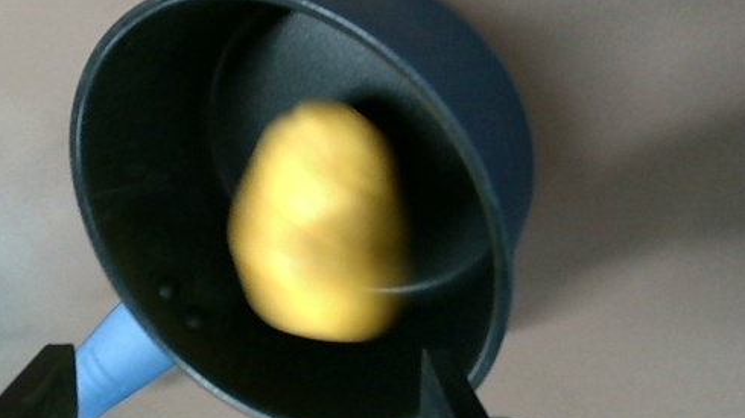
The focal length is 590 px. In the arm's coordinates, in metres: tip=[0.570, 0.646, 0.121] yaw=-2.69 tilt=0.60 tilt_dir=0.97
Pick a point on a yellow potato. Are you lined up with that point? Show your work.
Yellow potato: pixel (317, 234)
Going straight down, the gripper lands at: (359, 241)
Error right in the picture ~ -0.014 m
Error up in the picture ~ 0.003 m
Picture right, in the arm's axes = (cos(yaw), sin(yaw)) = (cos(-2.69), sin(-2.69)) = (-0.900, -0.436)
Picture up, in the arm's axes = (-sin(yaw), cos(yaw)) = (0.436, -0.900)
Move = error right * picture right + error up * picture up = -0.014 * (-0.900, -0.436) + 0.003 * (0.436, -0.900) = (0.014, 0.003) m
Target = tip + move = (0.570, 0.646) + (0.014, 0.003) = (0.584, 0.649) m
Distance to move = sqrt(0.014**2 + 0.003**2) = 0.014 m
Lined up (within 0.02 m)? 0.014 < 0.02, so yes
